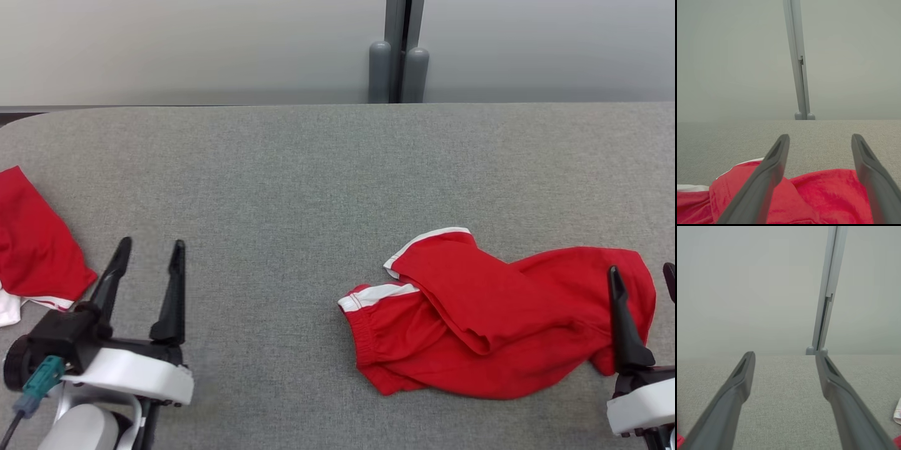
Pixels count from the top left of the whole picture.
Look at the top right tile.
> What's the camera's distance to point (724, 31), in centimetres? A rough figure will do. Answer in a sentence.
The camera is separated from point (724, 31) by 71 centimetres.
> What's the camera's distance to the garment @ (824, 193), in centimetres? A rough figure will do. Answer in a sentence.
The camera is separated from the garment @ (824, 193) by 21 centimetres.
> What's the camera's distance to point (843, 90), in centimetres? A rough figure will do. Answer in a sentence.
The camera is separated from point (843, 90) by 66 centimetres.
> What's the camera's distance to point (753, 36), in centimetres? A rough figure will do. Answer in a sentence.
The camera is separated from point (753, 36) by 68 centimetres.
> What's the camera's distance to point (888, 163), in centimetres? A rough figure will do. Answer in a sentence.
The camera is separated from point (888, 163) by 25 centimetres.
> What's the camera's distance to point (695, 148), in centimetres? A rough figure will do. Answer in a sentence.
The camera is separated from point (695, 148) by 40 centimetres.
